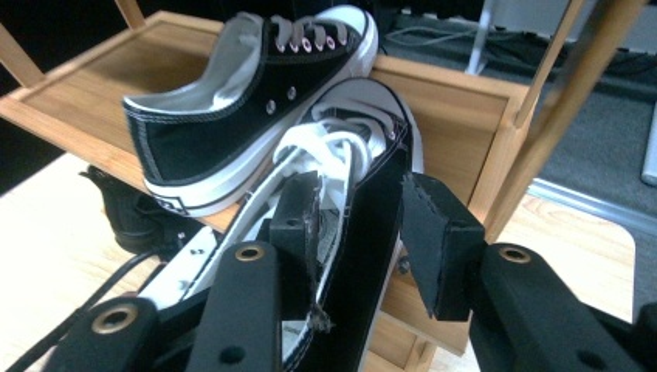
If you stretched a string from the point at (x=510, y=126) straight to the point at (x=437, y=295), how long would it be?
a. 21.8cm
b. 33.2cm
a
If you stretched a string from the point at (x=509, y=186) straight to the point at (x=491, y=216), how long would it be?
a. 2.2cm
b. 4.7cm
a
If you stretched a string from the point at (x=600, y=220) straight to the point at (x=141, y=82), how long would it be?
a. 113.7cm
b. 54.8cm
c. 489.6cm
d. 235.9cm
b
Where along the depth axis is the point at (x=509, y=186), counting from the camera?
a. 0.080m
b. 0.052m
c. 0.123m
c
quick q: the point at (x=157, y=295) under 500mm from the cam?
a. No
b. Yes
b
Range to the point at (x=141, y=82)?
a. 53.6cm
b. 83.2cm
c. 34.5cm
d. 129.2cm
c
